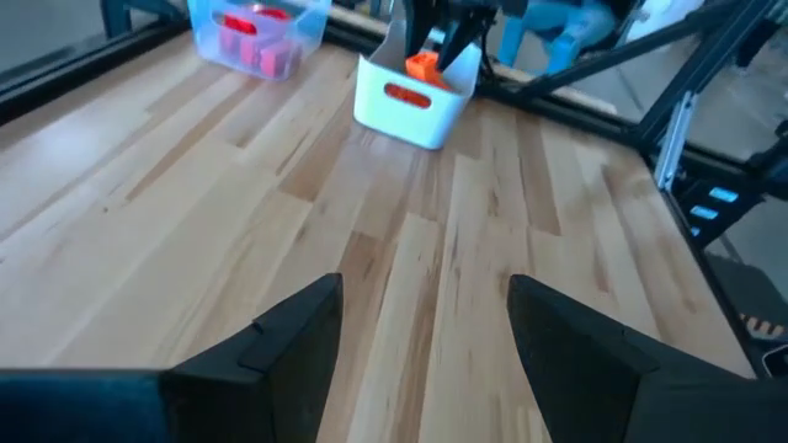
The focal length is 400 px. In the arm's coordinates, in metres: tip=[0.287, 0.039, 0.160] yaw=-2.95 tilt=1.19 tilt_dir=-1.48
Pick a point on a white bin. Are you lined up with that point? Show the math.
White bin: at (420, 124)
Where the gripper would land if lowered straight down: below the picture
Error right in the picture ~ 0.052 m
Error up in the picture ~ 0.366 m
Picture right, in the arm's axes = (cos(yaw), sin(yaw)) = (cos(-2.95), sin(-2.95)) = (-0.982, -0.190)
Picture up, in the arm's axes = (-sin(yaw), cos(yaw)) = (0.190, -0.982)
Move = error right * picture right + error up * picture up = 0.052 * (-0.982, -0.190) + 0.366 * (0.190, -0.982) = (0.018, -0.369) m
Goal = tip + move = (0.287, 0.039) + (0.018, -0.369) = (0.305, -0.330) m
Length of the move = sqrt(0.018**2 + (-0.369)**2) = 0.369 m
Lined up (within 0.02 m)? 0.369 >= 0.02, so no
